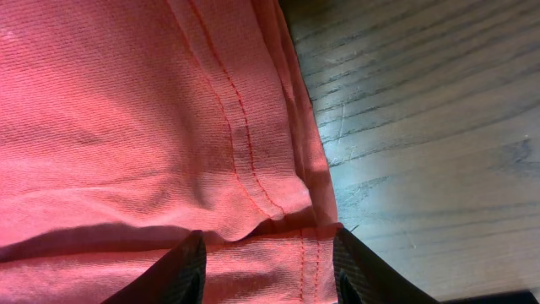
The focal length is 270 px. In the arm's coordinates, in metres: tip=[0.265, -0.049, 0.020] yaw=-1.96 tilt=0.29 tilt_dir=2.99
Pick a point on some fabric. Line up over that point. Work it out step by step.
Fabric: at (160, 143)
Where the gripper would land: (264, 212)
Gap right in the image ≈ -0.034 m
Gap up in the image ≈ 0.032 m
Image right, in the arm's axes = (cos(yaw), sin(yaw)) = (cos(-1.96), sin(-1.96)) = (-0.379, -0.925)
Image up, in the arm's axes = (-sin(yaw), cos(yaw)) = (0.925, -0.379)
Move = gap right × image right + gap up × image up = -0.034 × (-0.379, -0.925) + 0.032 × (0.925, -0.379) = (0.042, 0.019) m
Goal = tip + move = (0.265, -0.049) + (0.042, 0.019) = (0.307, -0.030) m
Distance to move = √(0.042² + 0.019²) = 0.046 m
Lined up before moving (within 0.02 m)? 0.046 ≥ 0.02, so no
